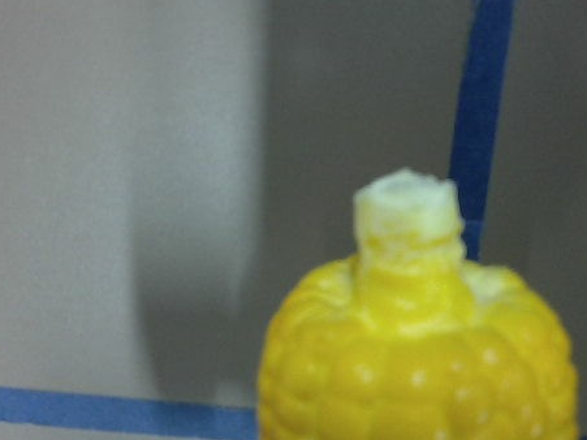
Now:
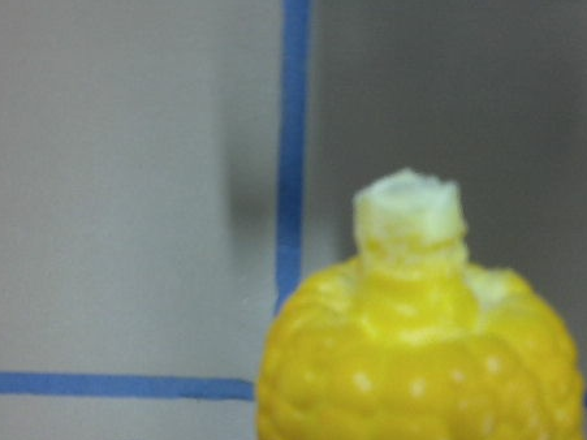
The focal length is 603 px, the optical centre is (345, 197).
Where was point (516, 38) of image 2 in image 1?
out of view
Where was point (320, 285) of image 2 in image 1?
moved
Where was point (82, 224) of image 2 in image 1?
[132, 161]
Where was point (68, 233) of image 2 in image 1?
[108, 174]
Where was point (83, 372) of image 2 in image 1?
[116, 393]
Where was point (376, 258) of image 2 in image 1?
moved
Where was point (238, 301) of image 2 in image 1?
hidden
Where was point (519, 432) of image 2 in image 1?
moved
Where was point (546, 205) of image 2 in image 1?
out of view
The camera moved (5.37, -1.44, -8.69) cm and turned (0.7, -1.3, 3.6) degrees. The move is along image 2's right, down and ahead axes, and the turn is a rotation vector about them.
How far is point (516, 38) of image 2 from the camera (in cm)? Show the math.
Same point in image 1: out of view, so can't triangulate
Depth by eye ≈ 22.4 cm
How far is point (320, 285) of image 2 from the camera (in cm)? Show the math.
Same point in image 1: it moved, so can't triangulate
Depth by eye ≈ 12.1 cm
